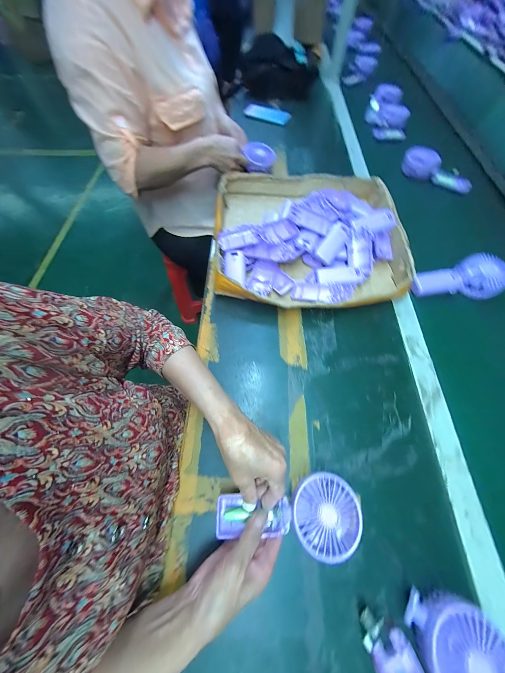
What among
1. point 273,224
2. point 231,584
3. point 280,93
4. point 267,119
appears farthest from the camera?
point 280,93

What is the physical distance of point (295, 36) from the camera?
1.20m

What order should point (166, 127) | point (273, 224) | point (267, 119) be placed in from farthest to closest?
1. point (267, 119)
2. point (166, 127)
3. point (273, 224)

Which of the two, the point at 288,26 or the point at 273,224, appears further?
the point at 288,26

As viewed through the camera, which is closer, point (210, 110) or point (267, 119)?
point (210, 110)

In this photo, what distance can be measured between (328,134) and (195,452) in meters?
1.26

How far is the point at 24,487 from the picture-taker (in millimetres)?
147

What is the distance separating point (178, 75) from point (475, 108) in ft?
5.51

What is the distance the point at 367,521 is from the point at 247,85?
1490mm

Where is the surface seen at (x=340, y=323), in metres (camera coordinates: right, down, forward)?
(0.179, -0.026, 0.441)

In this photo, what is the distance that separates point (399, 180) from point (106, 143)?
101.0cm

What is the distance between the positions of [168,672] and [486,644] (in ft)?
1.07

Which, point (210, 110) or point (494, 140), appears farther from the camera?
point (494, 140)

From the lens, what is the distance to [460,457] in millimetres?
330

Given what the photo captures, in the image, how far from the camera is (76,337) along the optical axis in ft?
0.67

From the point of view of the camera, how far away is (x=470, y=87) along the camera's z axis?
4.072 feet

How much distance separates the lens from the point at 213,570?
240 mm

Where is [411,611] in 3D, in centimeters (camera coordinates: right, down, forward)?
(18.4, 31.9, 25.2)

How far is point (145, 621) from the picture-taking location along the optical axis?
0.23m

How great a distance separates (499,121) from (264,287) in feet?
5.82

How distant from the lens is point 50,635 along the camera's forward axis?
16.0 cm

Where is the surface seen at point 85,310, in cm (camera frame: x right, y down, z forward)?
(-17.5, -2.7, 22.8)

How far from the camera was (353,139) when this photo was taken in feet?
2.98
